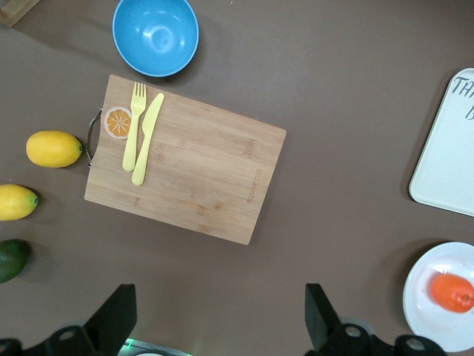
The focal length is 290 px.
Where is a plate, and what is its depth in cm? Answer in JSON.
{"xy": [426, 308], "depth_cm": 62.4}
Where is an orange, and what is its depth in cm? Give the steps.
Location: (452, 291)
Endpoints: (446, 309), (457, 276)
Span in pixels = sqrt((457 - 446)**2 + (309 - 276)**2) = 35 px
Physical span ~ 7.1 cm
Distance = focal length * physical span / span in pixels = 290 * 7.1 / 35 = 58.8 cm
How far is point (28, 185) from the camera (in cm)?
53.6
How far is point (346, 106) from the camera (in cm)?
53.4
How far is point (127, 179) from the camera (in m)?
0.533
